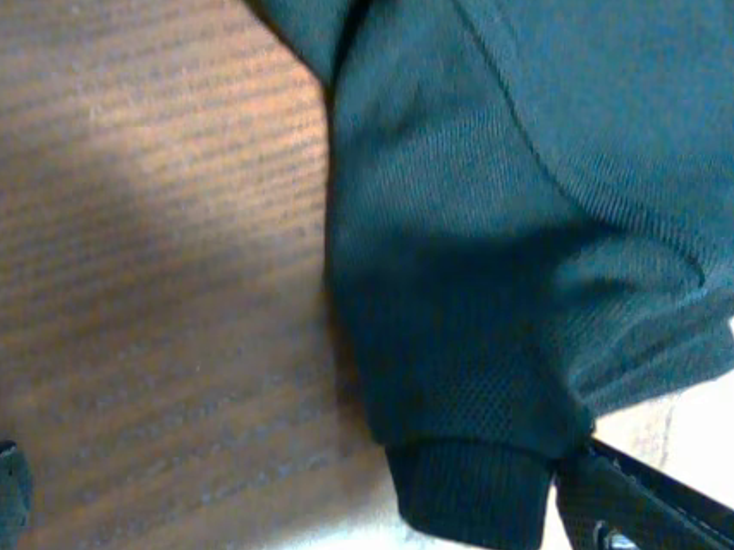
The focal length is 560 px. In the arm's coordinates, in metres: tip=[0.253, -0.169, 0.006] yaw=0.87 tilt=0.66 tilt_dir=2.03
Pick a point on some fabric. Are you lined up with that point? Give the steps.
Fabric: at (588, 107)
Spot straight below the gripper: (265, 452)
Gap right in the picture ≈ 0.078 m
Gap up in the picture ≈ 0.080 m
Picture right, in the arm's axes = (cos(yaw), sin(yaw)) = (cos(0.87), sin(0.87)) = (0.645, 0.764)
Picture up, in the arm's axes = (-sin(yaw), cos(yaw)) = (-0.764, 0.645)
Move = gap right × picture right + gap up × picture up = 0.078 × (0.645, 0.764) + 0.080 × (-0.764, 0.645) = (-0.011, 0.111) m
Goal = tip + move = (0.253, -0.169) + (-0.011, 0.111) = (0.242, -0.058) m
Distance to move = √((-0.011)² + 0.111²) = 0.112 m
Lined up (within 0.02 m)? 0.112 ≥ 0.02, so no
